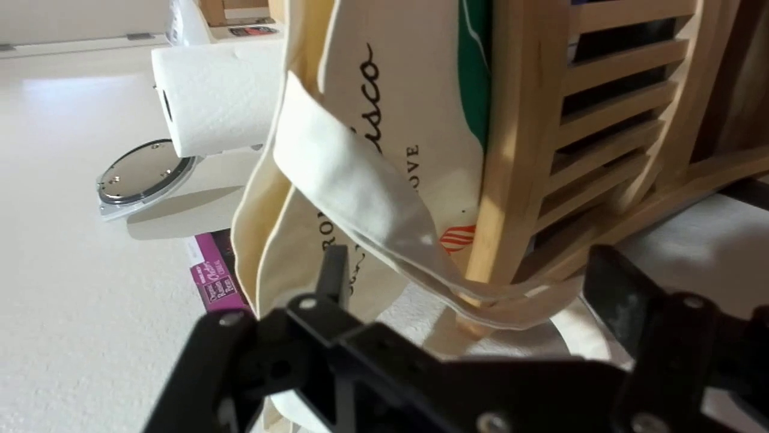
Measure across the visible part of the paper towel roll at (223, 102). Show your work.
Real size ≈ 13.2 cm
Opposite edges: (217, 44), (228, 149)
Apparent size = sqrt((228 - 217)^2 + (149 - 44)^2) = 106 px
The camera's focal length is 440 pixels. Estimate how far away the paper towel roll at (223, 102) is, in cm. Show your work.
Distance from the camera = focal length * real size / apparent size = 440 * 13.2 / 106 = 54.8 cm
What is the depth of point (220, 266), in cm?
60.4
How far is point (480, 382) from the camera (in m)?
0.08
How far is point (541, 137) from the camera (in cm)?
34.1
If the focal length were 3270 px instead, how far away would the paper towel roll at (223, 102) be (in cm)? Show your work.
Distance from the camera = focal length * real size / apparent size = 3270 * 13.2 / 106 = 407.2 cm
